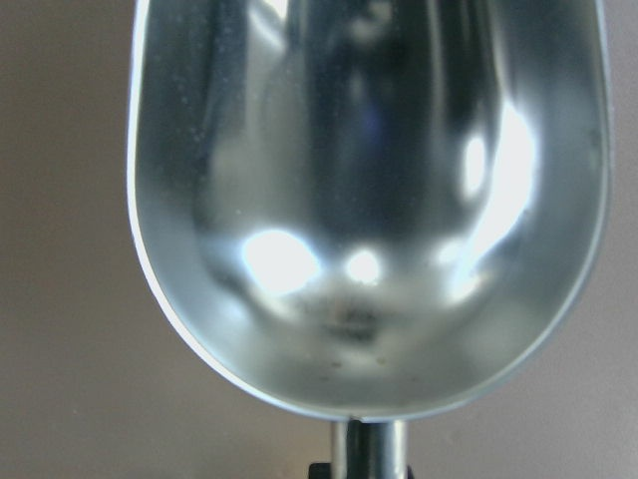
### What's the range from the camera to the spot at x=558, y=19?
11.9 cm

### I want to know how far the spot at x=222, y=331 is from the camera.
10.0 cm

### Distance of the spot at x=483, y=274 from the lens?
10.6 cm

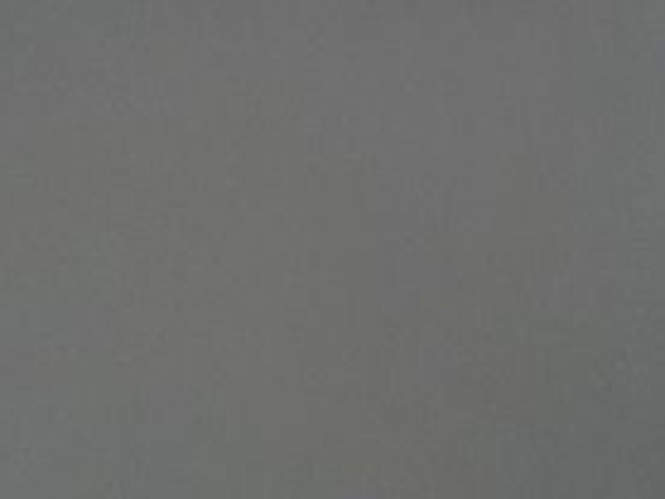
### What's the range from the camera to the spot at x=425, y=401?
36.2 cm

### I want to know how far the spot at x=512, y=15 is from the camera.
35.5 cm

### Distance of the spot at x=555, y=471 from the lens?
36.1 cm

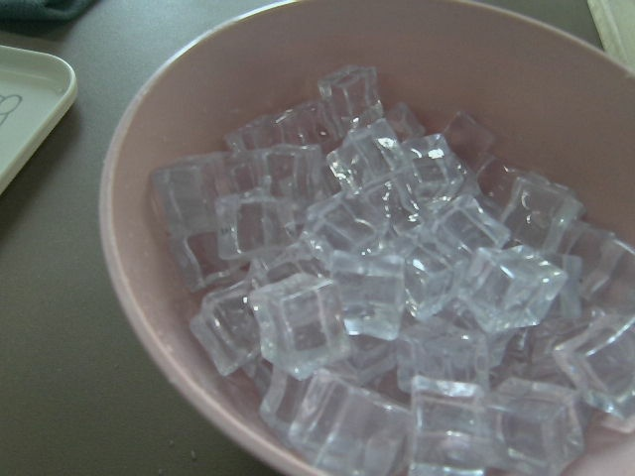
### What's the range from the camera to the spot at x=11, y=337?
20.5 cm

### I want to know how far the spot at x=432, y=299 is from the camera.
16.2 cm

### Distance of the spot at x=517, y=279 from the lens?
15.8 cm

